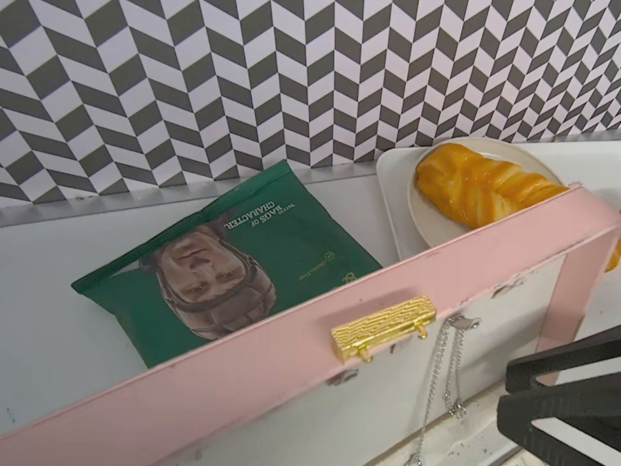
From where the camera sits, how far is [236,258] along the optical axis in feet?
1.394

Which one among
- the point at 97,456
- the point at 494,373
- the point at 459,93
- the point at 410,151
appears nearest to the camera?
the point at 97,456

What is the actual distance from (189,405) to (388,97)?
392 mm

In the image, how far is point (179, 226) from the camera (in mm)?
447

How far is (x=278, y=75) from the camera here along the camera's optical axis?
418 millimetres

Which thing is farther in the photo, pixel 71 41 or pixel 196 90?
pixel 196 90

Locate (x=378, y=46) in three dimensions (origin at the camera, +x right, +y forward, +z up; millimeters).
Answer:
(68, 412, 164)

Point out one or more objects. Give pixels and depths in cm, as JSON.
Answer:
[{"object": "ridged gold clasp", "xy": [383, 327], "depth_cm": 13.3}, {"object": "dark green snack bag", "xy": [239, 253], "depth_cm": 42.6}]

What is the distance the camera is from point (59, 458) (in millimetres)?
123

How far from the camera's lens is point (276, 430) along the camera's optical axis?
6.48 inches

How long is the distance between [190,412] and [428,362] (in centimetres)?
10.1

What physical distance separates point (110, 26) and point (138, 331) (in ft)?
0.702

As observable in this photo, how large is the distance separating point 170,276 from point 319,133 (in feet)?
0.648

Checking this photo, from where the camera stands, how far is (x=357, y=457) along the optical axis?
0.707ft

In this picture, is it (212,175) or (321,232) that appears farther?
(212,175)

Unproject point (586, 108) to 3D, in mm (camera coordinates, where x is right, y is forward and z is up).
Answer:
(379, 526, 165)

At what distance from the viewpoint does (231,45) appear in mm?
393

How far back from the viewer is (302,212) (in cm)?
45.1
